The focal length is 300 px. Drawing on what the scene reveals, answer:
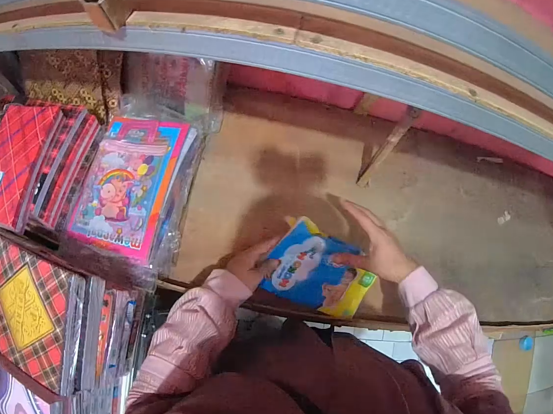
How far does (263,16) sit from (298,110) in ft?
1.577

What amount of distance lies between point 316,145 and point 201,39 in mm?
484

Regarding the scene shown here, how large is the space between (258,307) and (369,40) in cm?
44.9

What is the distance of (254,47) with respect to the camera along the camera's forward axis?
22.6 cm

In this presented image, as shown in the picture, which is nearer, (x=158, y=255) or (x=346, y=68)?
(x=346, y=68)

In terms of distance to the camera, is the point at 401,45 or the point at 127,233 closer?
the point at 401,45

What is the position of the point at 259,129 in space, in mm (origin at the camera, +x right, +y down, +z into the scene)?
(-40, -179, 682)

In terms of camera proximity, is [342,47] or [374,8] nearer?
[374,8]

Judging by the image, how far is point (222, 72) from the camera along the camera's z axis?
599mm

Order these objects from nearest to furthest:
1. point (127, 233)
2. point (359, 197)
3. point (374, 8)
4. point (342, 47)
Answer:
point (374, 8), point (342, 47), point (127, 233), point (359, 197)

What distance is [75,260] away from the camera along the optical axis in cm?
49.6

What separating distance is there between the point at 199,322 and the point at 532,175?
1001mm

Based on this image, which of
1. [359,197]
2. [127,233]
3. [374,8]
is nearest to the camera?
[374,8]

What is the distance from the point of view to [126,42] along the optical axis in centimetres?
23.4

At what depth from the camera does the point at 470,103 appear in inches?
8.64

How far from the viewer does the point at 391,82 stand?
0.229 meters

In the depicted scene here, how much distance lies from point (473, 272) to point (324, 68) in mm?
624

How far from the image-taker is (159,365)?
1.107 feet

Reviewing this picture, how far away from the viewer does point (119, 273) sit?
1.655 ft

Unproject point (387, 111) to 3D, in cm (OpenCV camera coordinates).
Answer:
(27.7, -23.8, 69.3)

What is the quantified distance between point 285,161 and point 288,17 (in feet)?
1.450

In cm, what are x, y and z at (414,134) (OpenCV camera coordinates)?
(35.3, -18.4, 69.9)

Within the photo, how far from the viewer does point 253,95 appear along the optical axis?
692 millimetres
